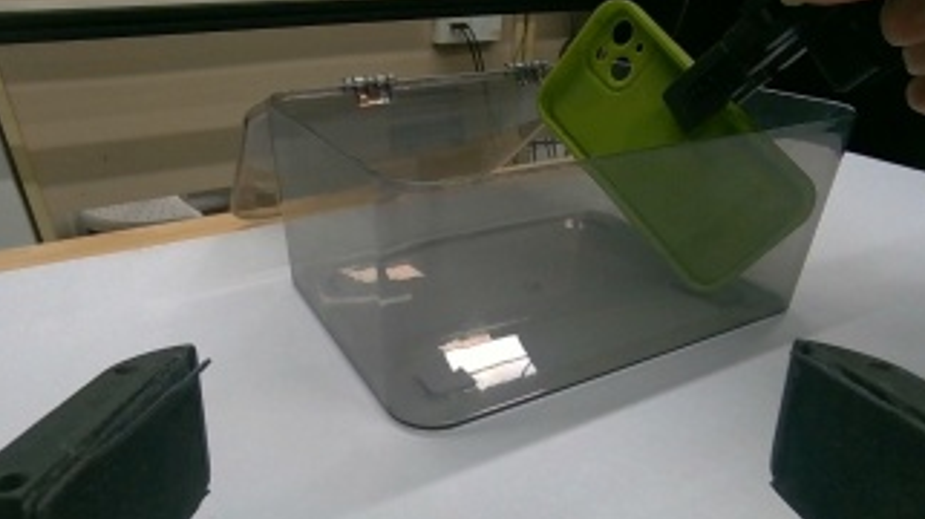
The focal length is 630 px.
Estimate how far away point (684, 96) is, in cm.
29.7
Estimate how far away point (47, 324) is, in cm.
31.5
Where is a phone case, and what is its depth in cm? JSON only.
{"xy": [713, 194], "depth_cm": 24.9}
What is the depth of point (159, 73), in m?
1.237
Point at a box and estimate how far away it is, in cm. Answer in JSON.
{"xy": [488, 289], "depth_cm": 21.8}
